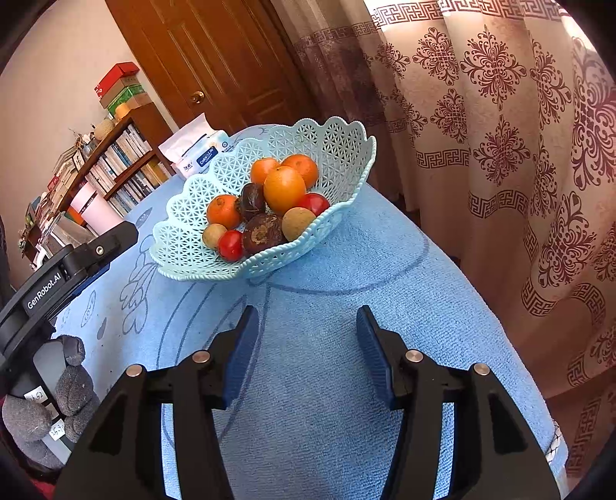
Which is closer to where the photo was taken from, the bookshelf @ x=146, y=119 or the pale blue lattice fruit basket @ x=341, y=148?

The pale blue lattice fruit basket

To pick up the orange fruit @ x=283, y=188, how wide is it across?

3.6 cm

What is the distance between the camera and the red fruit @ x=230, y=244?

18.8 cm

distance from camera to the orange fruit @ x=283, y=188?

18.6 cm

